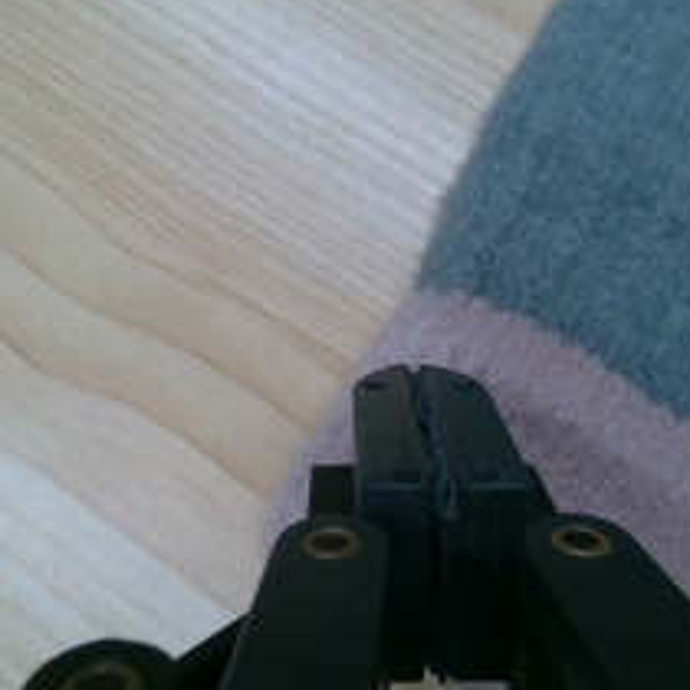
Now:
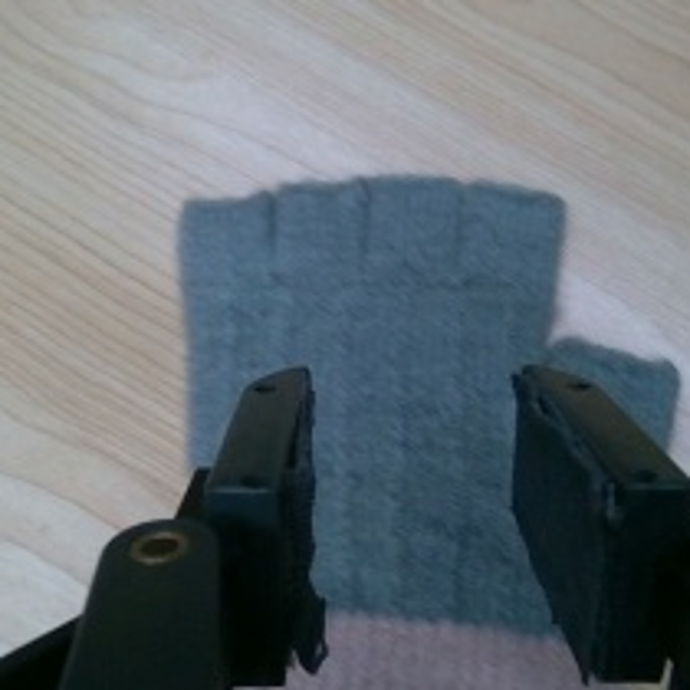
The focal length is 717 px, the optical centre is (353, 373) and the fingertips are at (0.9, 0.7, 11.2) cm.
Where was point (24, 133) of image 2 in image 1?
out of view
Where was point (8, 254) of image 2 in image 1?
[117, 50]
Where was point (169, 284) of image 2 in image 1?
[328, 97]
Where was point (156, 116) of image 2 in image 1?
out of view
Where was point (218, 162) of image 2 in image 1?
out of view
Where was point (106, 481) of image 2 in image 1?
[240, 331]
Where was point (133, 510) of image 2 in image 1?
[274, 370]
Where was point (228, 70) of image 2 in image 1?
out of view
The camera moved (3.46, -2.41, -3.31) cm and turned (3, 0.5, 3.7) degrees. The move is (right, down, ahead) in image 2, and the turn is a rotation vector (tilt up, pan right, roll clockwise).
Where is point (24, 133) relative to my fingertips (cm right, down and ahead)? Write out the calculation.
Match in image 1: out of view, so can't triangulate
Depth by eye ~ 18.7 cm
Right of the camera = (x - centre x) * depth / focal length = (24 - 353) * 18.7 / 717 = -8.6 cm
Down from the camera = (y - centre y) * depth / focal length = (133 - 373) * 18.7 / 717 = -6.3 cm
Offset = (right, down, depth) - fingertips = (-8.6, -6.3, 18.7) - (0.9, 0.7, 11.2) = (-9.5, -7.0, 7.5) cm
Is that point where the fingertips would close? no
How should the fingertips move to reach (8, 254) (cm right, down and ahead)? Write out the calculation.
Match in image 1: (117, 50)
Lens distortion: small
Corrected for the turn = (117, 50) rotated by (-3, -0.5, -3.7) degrees = (96, 109)
Parallax in y = 109 - 254 = -145 px
Pixels from centre = 109 - 373 = -264 px
Depth = (focal length * move down - pixels from centre * move ahead) / parallax = (717 * (-2.41) - (-264) * (-3.31)) / (-145) = (-1727.97 - 873.84) / (-145) = -2601.81 / (-145) = 17.9 cm
Right of the camera = (x - centre x) * depth / focal length = (8 - 353) * 17.9 / 717 = -8.6 cm
Down from the camera = (y - centre y) * depth / focal length = (254 - 373) * 17.9 / 717 = -3.0 cm
Offset = (right, down, depth) - fingertips = (-8.6, -3.0, 17.9) - (0.9, 0.7, 11.2) = (-9.5, -3.7, 6.7) cm
Is that point where the fingertips would close? no
